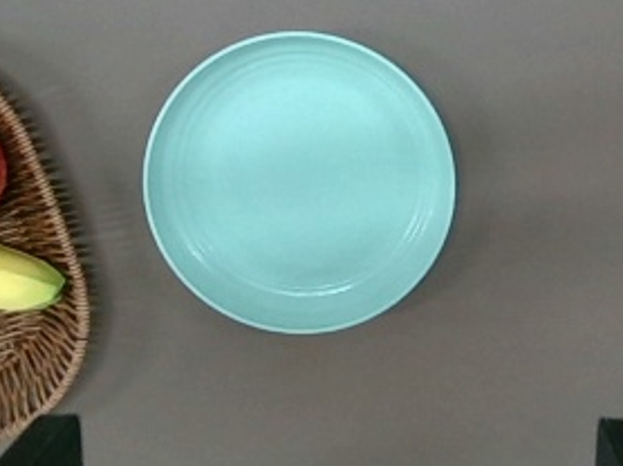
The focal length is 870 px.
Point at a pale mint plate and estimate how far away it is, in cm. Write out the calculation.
Location: (296, 153)
Edges: (144, 182), (453, 182)
Apparent size = 453 - 144 = 309 px
True size ≈ 19.7 cm
Depth = focal length · true size / apparent size = 870 · 19.7 / 309 = 55.5 cm
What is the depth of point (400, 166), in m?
0.569
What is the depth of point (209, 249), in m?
0.573
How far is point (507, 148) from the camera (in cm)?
57.3
